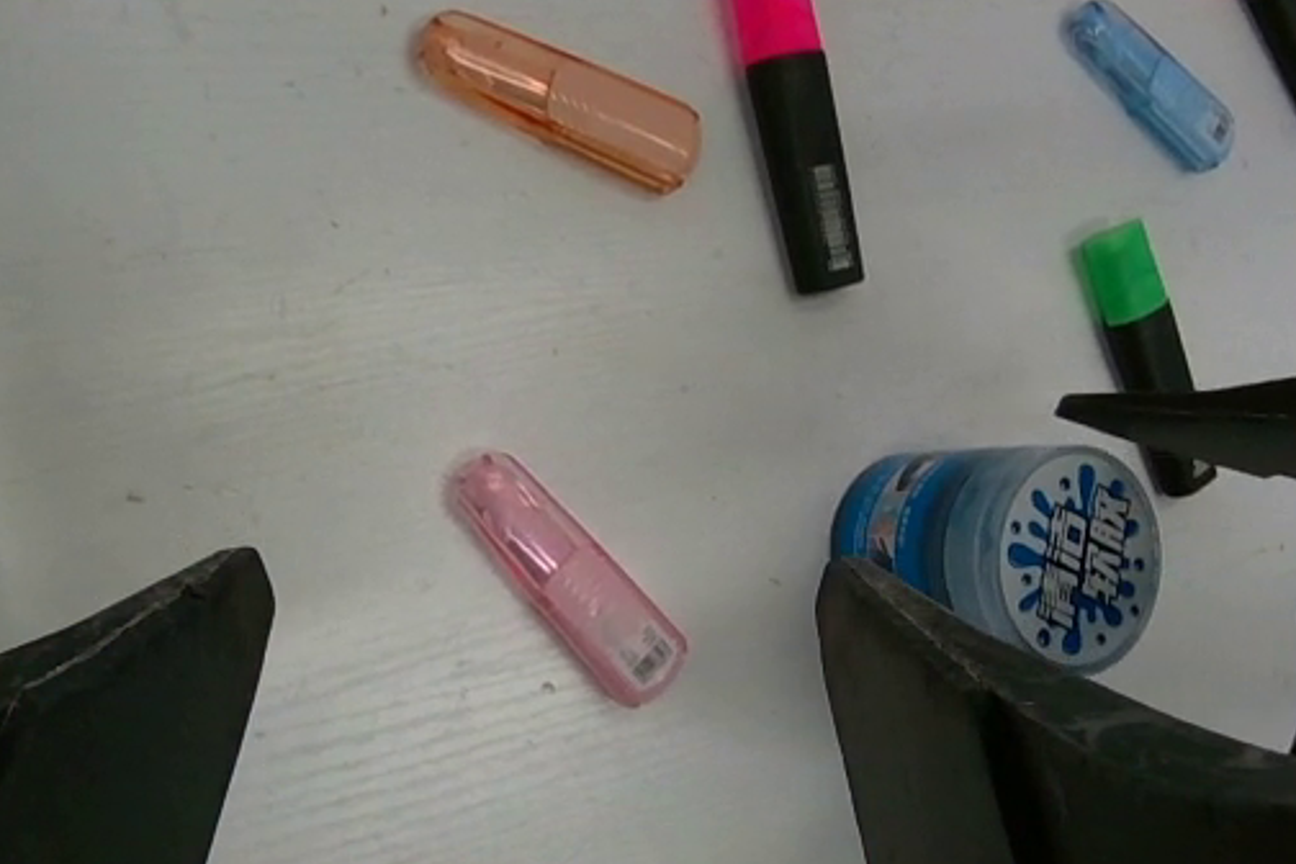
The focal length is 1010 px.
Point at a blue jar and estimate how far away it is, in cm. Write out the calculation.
Position in the image: (1024, 538)
Endpoints: (883, 460), (1156, 597)
Size in pixels = sqrt((1156 - 883)^2 + (597 - 460)^2) = 305 px
True size: about 8.6 cm
Depth = focal length * true size / size in pixels = 1010 * 8.6 / 305 = 28.5 cm
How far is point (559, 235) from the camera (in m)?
0.29
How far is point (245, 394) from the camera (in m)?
0.26
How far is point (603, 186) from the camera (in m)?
0.30
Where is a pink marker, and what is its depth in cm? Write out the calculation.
Position in the image: (556, 564)
Endpoints: (461, 466), (664, 685)
Size in pixels = sqrt((664 - 461)^2 + (685 - 466)^2) = 299 px
True size: about 8.4 cm
Depth = focal length * true size / size in pixels = 1010 * 8.4 / 299 = 28.4 cm
